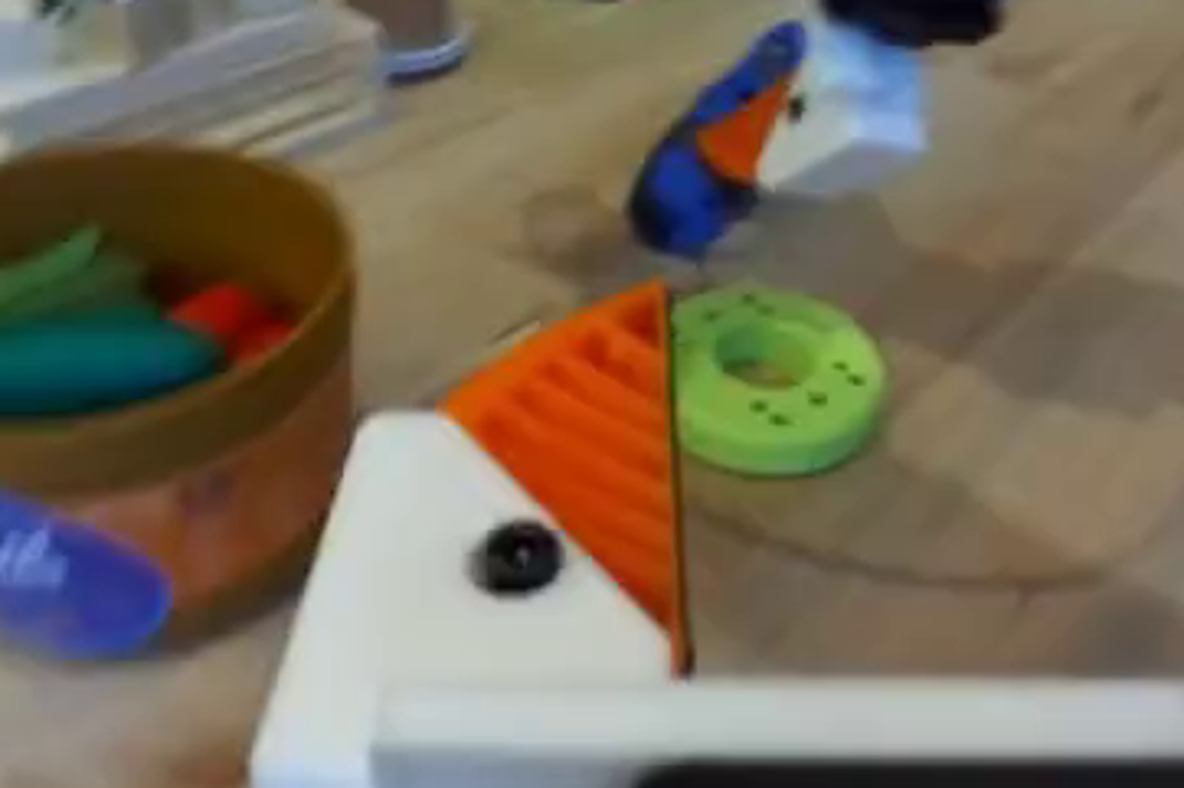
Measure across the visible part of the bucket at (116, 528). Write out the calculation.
Real span ≈ 15.0 cm
Edge pixels: (75, 152), (75, 655)
Span in the image = 655 − 152 = 503 px
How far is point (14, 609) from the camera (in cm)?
31.2
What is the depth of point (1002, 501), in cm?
40.9
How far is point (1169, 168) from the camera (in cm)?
61.3
